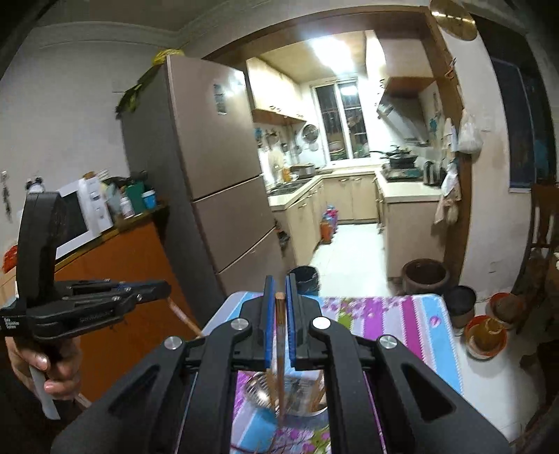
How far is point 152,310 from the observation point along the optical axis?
85.3cm

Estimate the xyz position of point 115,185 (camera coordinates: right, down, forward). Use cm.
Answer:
(-81.3, -22.4, 80.5)

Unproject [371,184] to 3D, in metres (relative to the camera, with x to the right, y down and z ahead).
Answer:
(1.255, -0.644, 2.749)

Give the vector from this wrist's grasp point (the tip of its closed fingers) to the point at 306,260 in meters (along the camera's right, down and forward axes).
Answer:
(0.259, 0.266, 2.082)

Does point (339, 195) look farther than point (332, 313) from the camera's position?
Yes

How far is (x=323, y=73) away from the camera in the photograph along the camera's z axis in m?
2.516

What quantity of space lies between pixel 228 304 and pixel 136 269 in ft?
1.547

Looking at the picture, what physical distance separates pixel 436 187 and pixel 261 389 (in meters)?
1.840

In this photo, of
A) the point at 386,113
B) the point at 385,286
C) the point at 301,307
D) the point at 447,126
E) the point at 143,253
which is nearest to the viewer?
the point at 301,307

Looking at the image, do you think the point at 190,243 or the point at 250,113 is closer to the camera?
the point at 190,243

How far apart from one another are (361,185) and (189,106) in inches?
101.02

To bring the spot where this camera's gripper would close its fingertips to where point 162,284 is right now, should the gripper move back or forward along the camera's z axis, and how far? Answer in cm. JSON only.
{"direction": "forward", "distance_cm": 5.5}

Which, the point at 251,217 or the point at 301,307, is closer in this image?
the point at 301,307

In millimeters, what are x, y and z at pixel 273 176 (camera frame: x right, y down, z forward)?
(-108, -713, 2755)

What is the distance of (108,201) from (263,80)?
1927 millimetres

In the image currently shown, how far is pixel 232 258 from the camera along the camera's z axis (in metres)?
1.045

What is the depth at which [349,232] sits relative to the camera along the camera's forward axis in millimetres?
2912

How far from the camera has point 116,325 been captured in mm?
659

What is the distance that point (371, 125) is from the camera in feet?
9.370

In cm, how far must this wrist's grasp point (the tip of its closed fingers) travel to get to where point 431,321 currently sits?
59.3

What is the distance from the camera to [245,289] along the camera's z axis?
112.7 cm

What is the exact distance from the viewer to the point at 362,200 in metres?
2.920

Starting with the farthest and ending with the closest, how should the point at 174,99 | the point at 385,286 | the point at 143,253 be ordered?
the point at 385,286
the point at 143,253
the point at 174,99

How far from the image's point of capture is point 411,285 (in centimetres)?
124.7

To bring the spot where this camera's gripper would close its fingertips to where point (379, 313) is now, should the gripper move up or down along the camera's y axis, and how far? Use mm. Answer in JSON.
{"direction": "down", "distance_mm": 214}

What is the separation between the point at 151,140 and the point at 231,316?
0.896 meters

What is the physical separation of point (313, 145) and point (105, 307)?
3.522m
